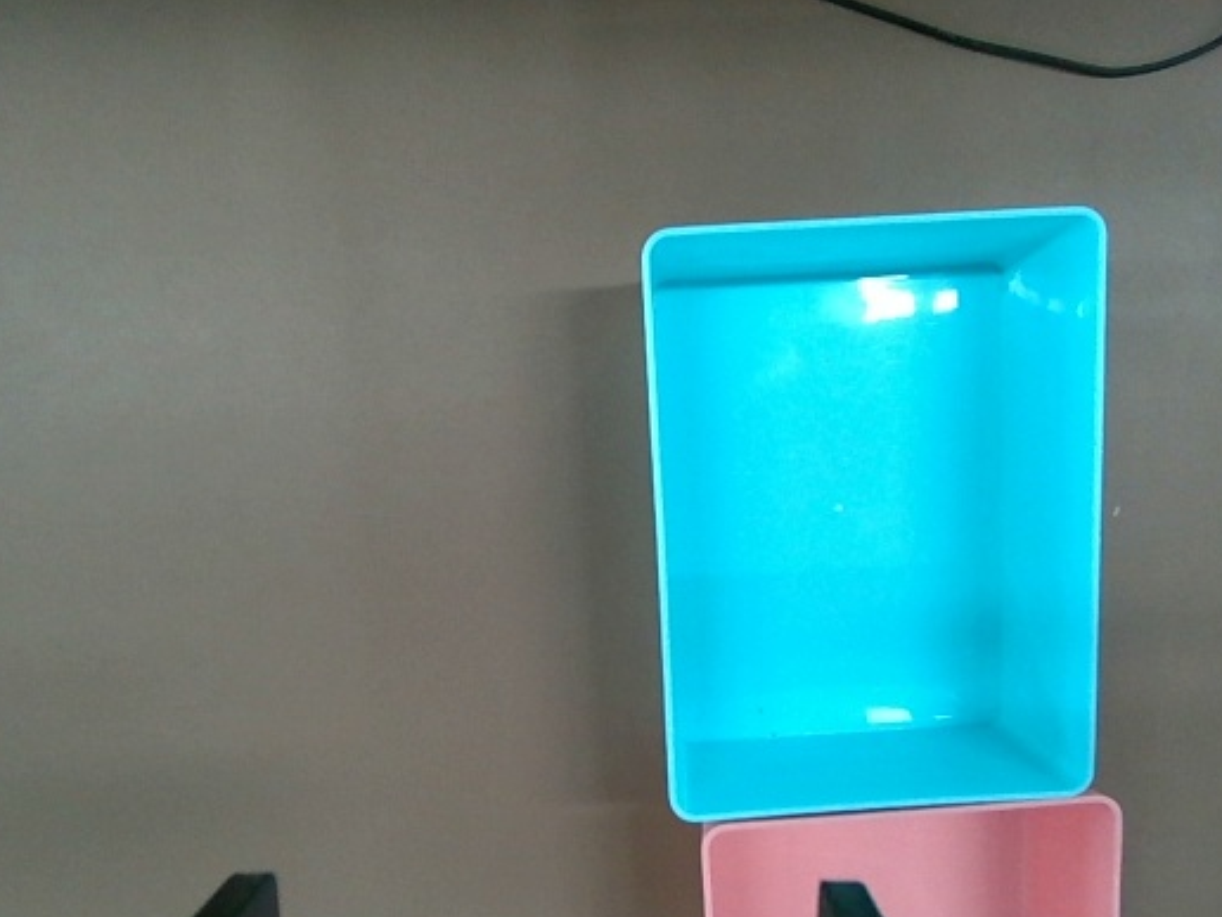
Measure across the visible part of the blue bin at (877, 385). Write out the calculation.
Real span: about 25.1 cm
Edges: (660, 525), (1100, 503)
Apparent span = sqrt((1100 - 660)^2 + (525 - 503)^2) = 441 px
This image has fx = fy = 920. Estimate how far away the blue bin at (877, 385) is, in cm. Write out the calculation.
Distance = focal length * real span / apparent span = 920 * 25.1 / 441 = 52.4 cm
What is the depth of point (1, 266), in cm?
55.9
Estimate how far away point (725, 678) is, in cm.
59.9
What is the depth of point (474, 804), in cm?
61.0
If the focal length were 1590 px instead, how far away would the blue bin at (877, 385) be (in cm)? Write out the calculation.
Distance = focal length * real span / apparent span = 1590 * 25.1 / 441 = 90.5 cm
